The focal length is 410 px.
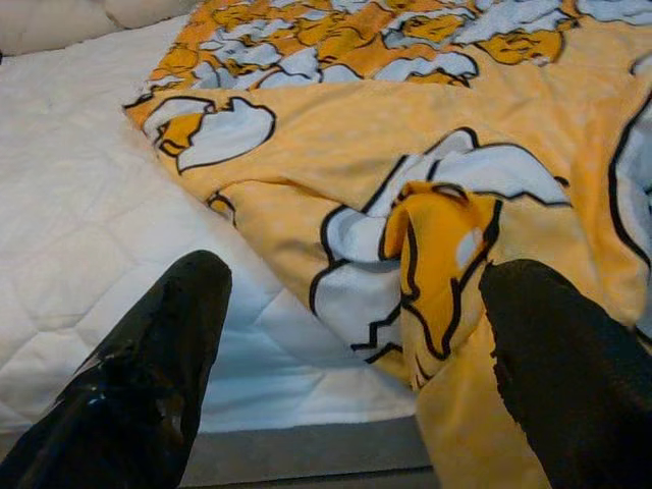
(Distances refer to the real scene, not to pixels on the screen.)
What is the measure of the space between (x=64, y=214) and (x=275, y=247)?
11.92 inches

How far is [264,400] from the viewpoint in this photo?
0.368 meters

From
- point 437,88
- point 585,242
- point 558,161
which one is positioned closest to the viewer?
point 585,242

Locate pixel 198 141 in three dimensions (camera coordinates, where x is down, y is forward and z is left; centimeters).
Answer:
(-12.1, 49.6, 15.3)

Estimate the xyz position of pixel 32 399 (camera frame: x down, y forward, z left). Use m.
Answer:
(0.148, 0.384, 0.273)

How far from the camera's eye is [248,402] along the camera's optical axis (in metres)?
0.370

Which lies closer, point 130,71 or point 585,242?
point 585,242

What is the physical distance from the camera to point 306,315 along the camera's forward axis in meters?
0.346

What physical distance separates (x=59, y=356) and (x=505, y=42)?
2.117 feet

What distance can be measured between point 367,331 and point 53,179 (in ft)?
1.590

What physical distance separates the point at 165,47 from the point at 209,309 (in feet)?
3.370

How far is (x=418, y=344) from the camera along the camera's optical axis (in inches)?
11.82

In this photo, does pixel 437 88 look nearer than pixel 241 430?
No

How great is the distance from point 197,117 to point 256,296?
28.2cm

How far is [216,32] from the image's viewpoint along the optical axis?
92.1 centimetres

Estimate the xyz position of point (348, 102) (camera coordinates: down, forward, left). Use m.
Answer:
(-0.159, 0.470, -0.027)

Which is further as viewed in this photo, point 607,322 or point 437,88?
point 437,88

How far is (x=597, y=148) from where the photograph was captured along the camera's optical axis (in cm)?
32.6

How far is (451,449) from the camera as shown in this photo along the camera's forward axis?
1.023ft

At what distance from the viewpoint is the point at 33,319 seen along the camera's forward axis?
0.392 meters

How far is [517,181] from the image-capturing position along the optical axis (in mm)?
318

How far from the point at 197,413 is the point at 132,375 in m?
0.021

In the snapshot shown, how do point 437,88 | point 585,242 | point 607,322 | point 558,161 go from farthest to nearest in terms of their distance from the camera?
point 437,88, point 558,161, point 585,242, point 607,322
